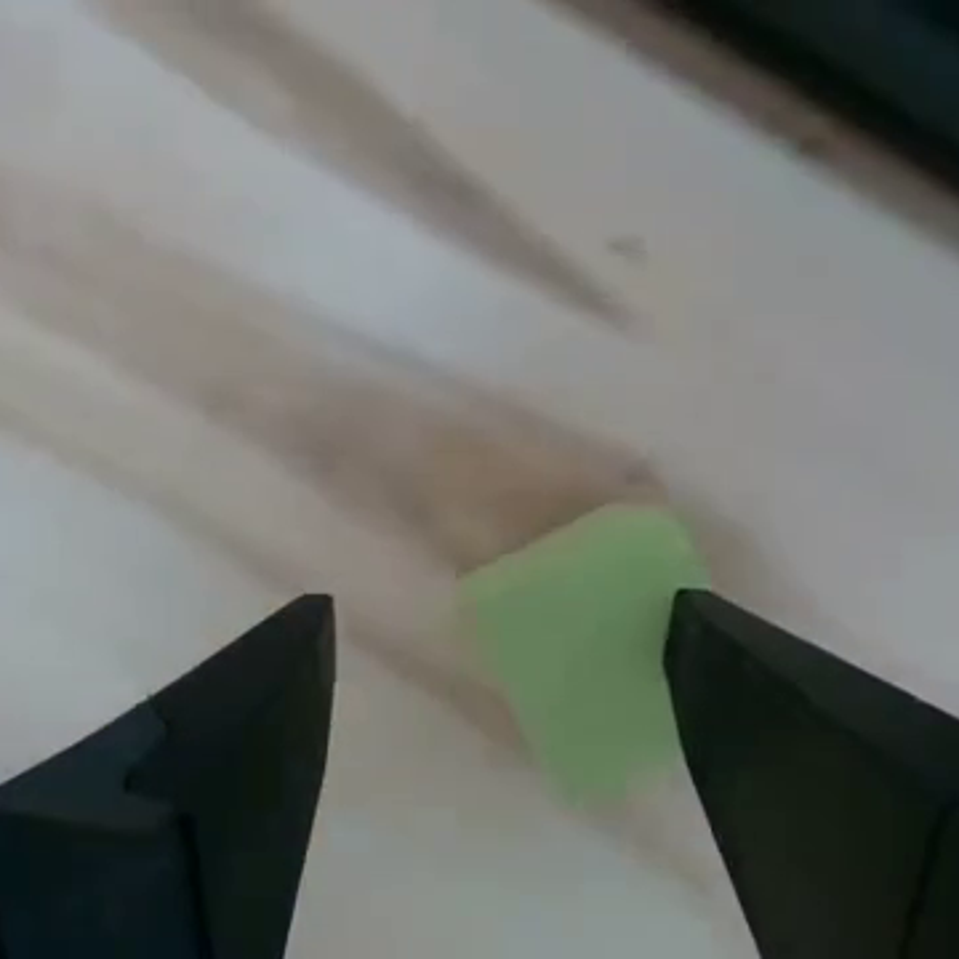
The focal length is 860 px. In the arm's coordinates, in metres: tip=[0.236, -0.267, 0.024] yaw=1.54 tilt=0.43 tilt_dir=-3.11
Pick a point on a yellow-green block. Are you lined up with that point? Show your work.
Yellow-green block: pixel (568, 600)
Spot straight below the gripper: (500, 619)
Error right in the image ≈ 0.010 m
Error up in the image ≈ 0.003 m
Image right, in the arm's axes = (cos(yaw), sin(yaw)) = (cos(1.54), sin(1.54)) = (0.031, 1.000)
Image up, in the arm's axes = (-sin(yaw), cos(yaw)) = (-1.000, 0.031)
Move = error right × image right + error up × image up = 0.010 × (0.031, 1.000) + 0.003 × (-1.000, 0.031) = (-0.003, 0.010) m
Target = tip + move = (0.236, -0.267) + (-0.003, 0.010) = (0.233, -0.257) m
Length of the move = √((-0.003)² + 0.010²) = 0.010 m
Lined up (within 0.02 m)? 0.010 < 0.02, so yes
